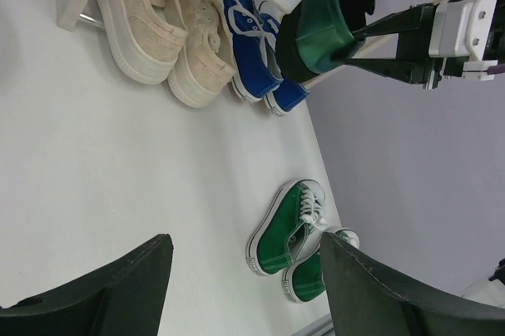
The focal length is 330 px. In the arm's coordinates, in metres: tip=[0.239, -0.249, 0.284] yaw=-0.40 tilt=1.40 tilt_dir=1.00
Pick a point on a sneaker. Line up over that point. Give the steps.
Sneaker: pixel (147, 42)
Where the gripper would land: (60, 303)
Gap right in the picture ≈ -0.001 m
Gap up in the picture ≈ 0.292 m
Picture right, in the arm's axes = (cos(yaw), sin(yaw)) = (cos(-0.40), sin(-0.40)) = (0.921, -0.389)
Picture up, in the arm's axes = (-sin(yaw), cos(yaw)) = (0.389, 0.921)
Move = gap right * picture right + gap up * picture up = -0.001 * (0.921, -0.389) + 0.292 * (0.389, 0.921) = (0.113, 0.269) m
New position = tip + move = (0.239, -0.249) + (0.113, 0.269) = (0.352, 0.020) m
Distance to move = sqrt(0.113^2 + 0.269^2) = 0.292 m
Already lined up (within 0.02 m)? 0.292 >= 0.02, so no
